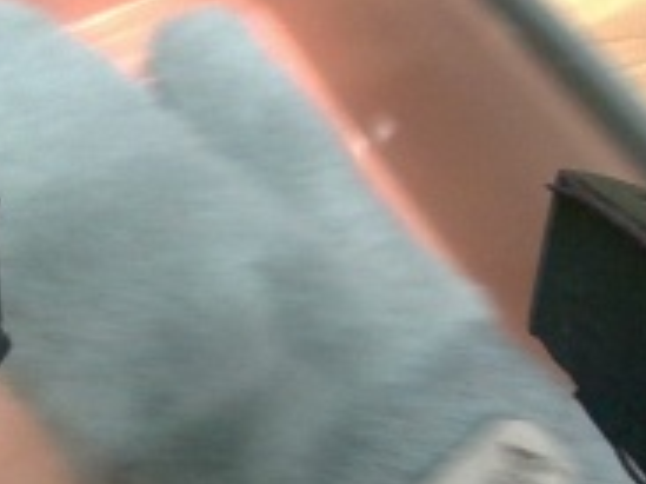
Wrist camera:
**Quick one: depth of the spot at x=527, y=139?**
18.9 centimetres

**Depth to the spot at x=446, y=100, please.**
20.7 centimetres

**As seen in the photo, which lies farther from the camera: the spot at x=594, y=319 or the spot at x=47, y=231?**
the spot at x=47, y=231

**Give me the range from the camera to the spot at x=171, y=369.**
15.0 centimetres

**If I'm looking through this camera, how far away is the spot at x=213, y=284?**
15.8 centimetres

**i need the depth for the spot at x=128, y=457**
14.5 centimetres

